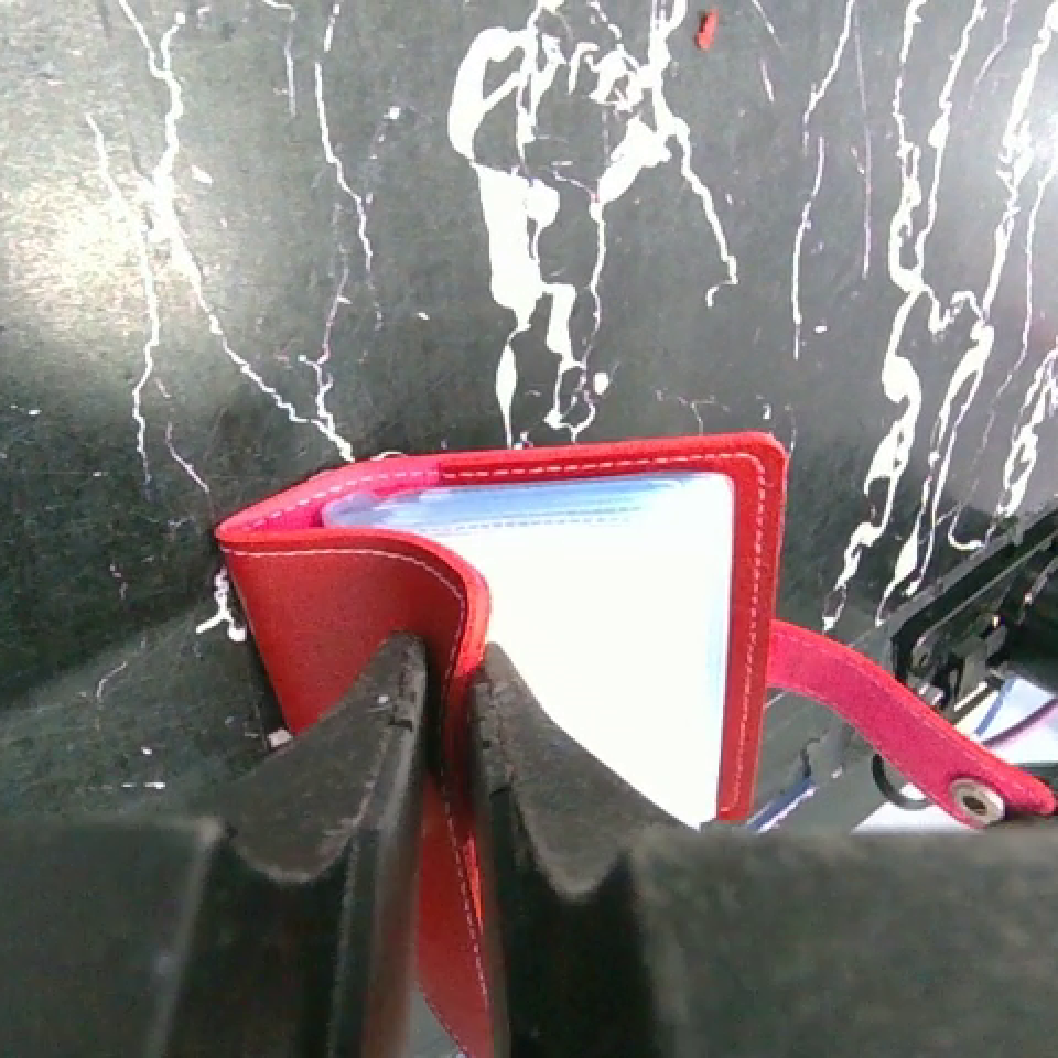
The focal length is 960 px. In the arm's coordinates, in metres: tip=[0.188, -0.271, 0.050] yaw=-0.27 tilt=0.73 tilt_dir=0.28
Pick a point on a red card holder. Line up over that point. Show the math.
Red card holder: at (336, 585)
Where the gripper would land: (321, 553)
Error right in the picture ≈ -0.011 m
Error up in the picture ≈ 0.009 m (measured in the arm's xy plane; from this camera angle, the point appears below the landing spot)
Picture right, in the arm's axes = (cos(yaw), sin(yaw)) = (cos(-0.27), sin(-0.27)) = (0.964, -0.267)
Picture up, in the arm's axes = (-sin(yaw), cos(yaw)) = (0.267, 0.964)
Move = error right × picture right + error up × picture up = -0.011 × (0.964, -0.267) + 0.009 × (0.267, 0.964) = (-0.008, 0.012) m
Target = tip + move = (0.188, -0.271) + (-0.008, 0.012) = (0.180, -0.259) m
Distance to move = √((-0.008)² + 0.012²) = 0.014 m
Lined up before the move (within 0.02 m)? 0.014 < 0.02, so yes
